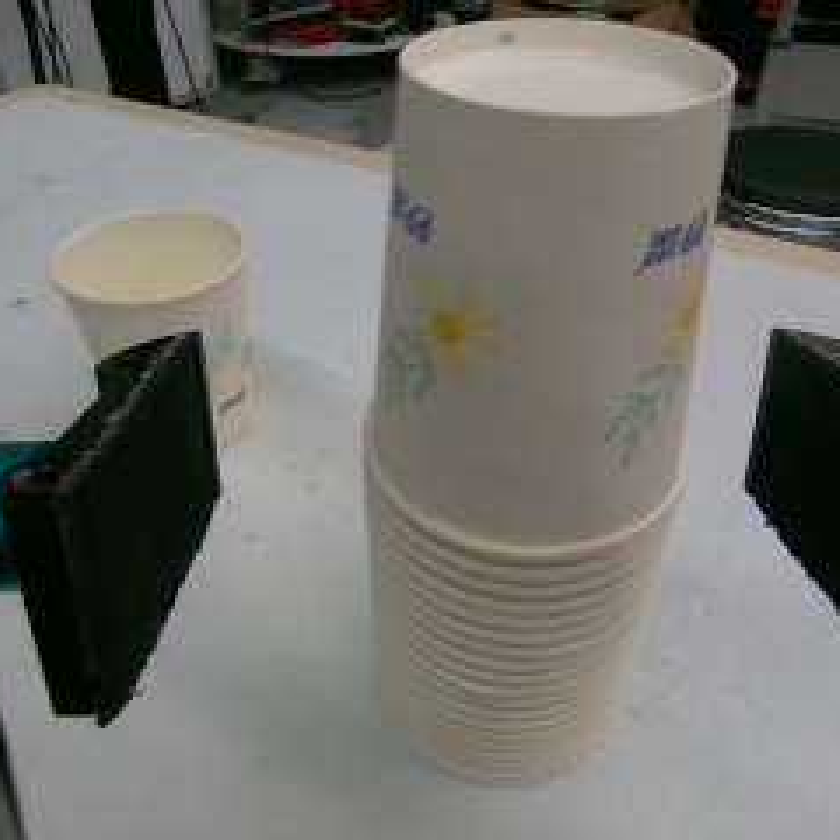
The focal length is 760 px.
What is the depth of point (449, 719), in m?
0.193
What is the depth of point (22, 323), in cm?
39.0
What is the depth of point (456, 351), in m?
0.129
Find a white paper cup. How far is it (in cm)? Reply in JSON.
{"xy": [148, 271], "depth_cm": 30.9}
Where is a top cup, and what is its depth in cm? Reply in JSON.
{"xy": [561, 145], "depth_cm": 10.4}
